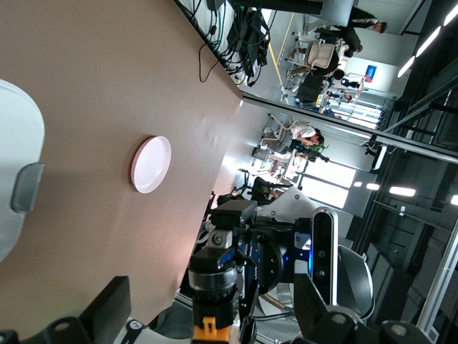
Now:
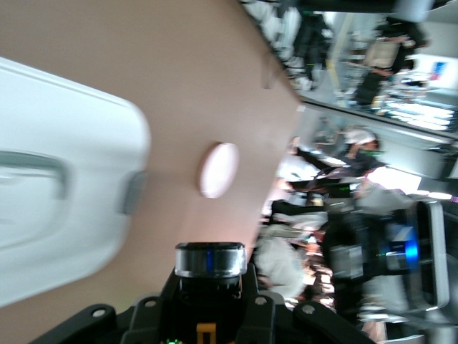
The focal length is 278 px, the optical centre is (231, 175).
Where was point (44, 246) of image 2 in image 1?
out of view
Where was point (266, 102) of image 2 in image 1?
[203, 96]
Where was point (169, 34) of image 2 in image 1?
[83, 16]
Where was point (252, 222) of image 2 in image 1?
[196, 217]
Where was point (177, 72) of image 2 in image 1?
[96, 59]
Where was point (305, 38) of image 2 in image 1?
[242, 33]
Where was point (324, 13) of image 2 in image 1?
[260, 10]
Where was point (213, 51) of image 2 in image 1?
[138, 39]
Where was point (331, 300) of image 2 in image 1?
hidden
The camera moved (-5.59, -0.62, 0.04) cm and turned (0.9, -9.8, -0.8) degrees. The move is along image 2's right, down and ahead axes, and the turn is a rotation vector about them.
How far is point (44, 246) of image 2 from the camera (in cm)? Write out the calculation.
Match in image 1: out of view, so can't triangulate
Estimated depth ≈ 30.7 cm
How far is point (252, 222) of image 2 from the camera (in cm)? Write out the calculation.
Match in image 1: (196, 217)
Lens distortion: small
Corrected for the turn = (196, 217) rotated by (-0.9, 9.8, 0.8) degrees = (243, 221)
Parallax in x = 243 − 252 = -9 px, too small to triangulate
Estimated depth ≈ 145.1 cm
